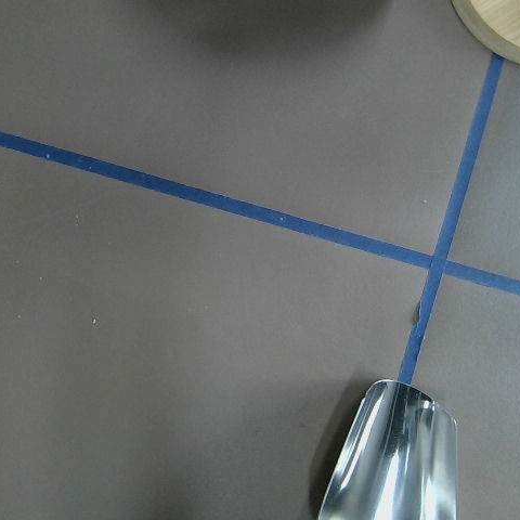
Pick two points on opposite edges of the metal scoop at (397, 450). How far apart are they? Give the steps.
True size ≈ 8.1 cm
Opposite edges: (342, 450), (455, 450)
Size in pixels = 455 - 342 = 113 px
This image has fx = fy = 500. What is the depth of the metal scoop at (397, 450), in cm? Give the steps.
Depth = focal length · true size / size in pixels = 500 · 8.1 / 113 = 35.8 cm
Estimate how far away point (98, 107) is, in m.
0.351
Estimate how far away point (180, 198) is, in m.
0.355
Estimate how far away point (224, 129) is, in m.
0.356
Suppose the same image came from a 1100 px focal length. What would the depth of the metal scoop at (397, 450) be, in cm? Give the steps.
Depth = focal length · true size / size in pixels = 1100 · 8.1 / 113 = 78.8 cm
